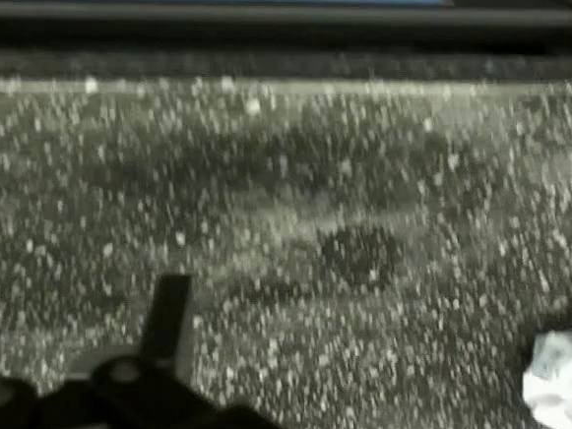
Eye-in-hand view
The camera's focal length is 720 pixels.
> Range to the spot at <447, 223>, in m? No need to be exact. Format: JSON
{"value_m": 0.29}
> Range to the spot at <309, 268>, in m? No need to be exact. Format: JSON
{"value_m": 0.29}
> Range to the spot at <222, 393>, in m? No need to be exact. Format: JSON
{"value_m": 0.31}
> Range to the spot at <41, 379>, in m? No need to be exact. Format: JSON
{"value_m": 0.29}
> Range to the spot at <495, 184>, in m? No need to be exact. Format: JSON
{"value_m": 0.28}
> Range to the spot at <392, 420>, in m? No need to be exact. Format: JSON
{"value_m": 0.33}
